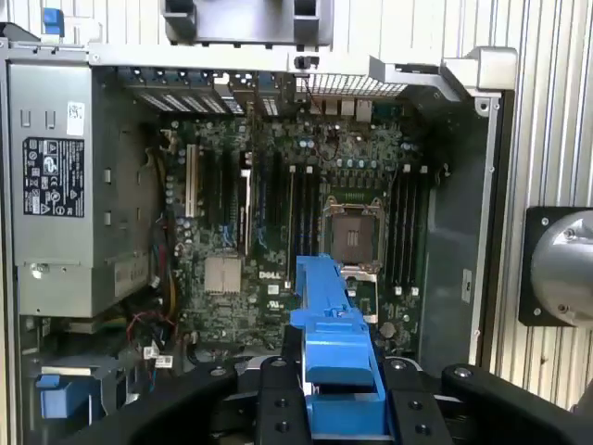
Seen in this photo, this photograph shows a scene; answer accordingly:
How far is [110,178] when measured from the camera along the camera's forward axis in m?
0.327

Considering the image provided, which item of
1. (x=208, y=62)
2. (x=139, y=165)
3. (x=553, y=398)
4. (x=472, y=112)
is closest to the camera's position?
(x=208, y=62)

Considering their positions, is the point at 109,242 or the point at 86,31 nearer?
the point at 109,242

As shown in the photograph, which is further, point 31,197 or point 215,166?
point 215,166

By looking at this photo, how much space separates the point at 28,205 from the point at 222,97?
194mm

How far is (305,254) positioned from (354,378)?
357mm

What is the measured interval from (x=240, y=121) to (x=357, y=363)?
389 mm

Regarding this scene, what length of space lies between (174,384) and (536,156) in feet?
1.703

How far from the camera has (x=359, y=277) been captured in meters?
0.448

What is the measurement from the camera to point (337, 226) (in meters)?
0.449

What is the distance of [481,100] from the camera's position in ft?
0.950

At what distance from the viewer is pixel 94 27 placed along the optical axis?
443 mm

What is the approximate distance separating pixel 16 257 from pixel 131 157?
0.133m

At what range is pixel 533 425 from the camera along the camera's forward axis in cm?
8.1

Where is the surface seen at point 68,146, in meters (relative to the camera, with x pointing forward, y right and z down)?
(0.294, -0.188, -0.064)

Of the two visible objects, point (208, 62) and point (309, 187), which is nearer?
point (208, 62)

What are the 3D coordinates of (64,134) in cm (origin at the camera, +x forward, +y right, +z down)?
(29.3, -19.1, -7.3)

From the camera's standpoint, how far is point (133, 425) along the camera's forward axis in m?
0.075

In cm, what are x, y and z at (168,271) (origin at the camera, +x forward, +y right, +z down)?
(38.3, -13.8, 4.9)

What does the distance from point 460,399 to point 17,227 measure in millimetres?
348

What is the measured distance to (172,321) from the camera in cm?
40.8

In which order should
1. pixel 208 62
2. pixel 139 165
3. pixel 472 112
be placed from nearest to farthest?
pixel 208 62 → pixel 472 112 → pixel 139 165

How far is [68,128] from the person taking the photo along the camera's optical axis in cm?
29.2
